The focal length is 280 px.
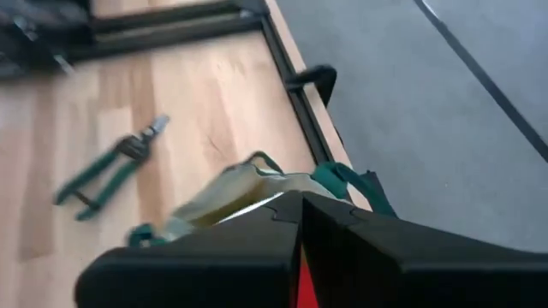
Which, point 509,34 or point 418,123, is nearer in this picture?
point 418,123

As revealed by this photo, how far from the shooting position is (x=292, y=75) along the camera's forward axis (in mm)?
407

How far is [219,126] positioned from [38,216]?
0.24 meters

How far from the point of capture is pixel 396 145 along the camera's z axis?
1.40 m

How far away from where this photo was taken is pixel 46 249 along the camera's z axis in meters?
0.31

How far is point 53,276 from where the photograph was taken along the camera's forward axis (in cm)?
29.6

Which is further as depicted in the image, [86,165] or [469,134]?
[469,134]

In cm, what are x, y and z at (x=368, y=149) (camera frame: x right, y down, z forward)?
(46.7, -3.2, 138.6)

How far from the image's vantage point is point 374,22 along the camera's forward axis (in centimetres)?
183.8

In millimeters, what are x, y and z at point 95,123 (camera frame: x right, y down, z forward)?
(-250, -45, 386)

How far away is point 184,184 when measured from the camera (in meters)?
0.35

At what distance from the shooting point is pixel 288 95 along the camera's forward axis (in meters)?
0.42

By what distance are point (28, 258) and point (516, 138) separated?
1933mm

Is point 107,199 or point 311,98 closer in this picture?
point 107,199

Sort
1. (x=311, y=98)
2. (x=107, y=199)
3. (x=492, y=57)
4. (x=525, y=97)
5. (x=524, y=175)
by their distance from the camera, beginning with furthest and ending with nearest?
(x=492, y=57)
(x=525, y=97)
(x=524, y=175)
(x=311, y=98)
(x=107, y=199)

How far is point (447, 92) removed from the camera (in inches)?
62.16

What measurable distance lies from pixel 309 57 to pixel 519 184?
1.25 metres

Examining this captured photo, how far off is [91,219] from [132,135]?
0.376 ft

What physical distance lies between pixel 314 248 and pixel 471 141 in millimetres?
1684

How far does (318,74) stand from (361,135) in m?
1.09

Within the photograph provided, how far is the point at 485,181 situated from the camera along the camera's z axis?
4.351 ft

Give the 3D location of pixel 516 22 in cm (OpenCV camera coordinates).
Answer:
(164.5, -90.6, 188.2)

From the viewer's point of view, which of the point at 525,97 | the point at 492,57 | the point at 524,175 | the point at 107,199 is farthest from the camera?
the point at 492,57
